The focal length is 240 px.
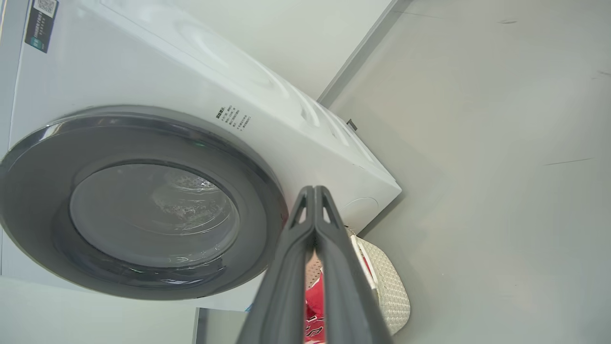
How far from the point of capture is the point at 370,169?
40.9cm
